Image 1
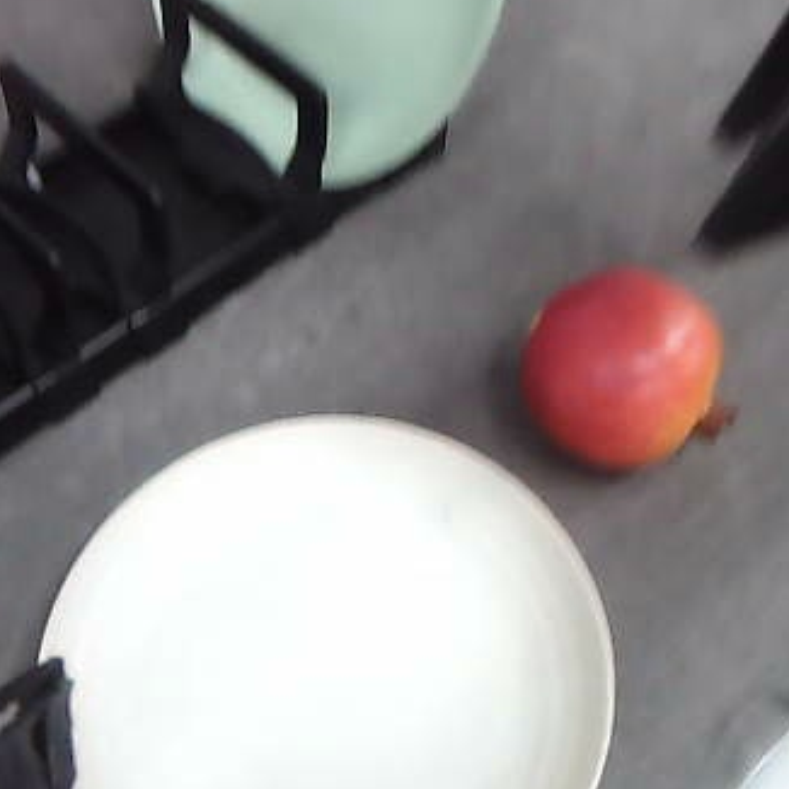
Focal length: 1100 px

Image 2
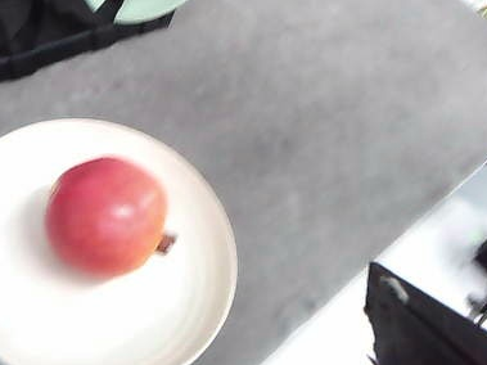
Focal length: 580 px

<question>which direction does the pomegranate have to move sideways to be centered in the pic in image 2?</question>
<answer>Right</answer>
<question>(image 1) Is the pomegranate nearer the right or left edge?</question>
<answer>Right</answer>
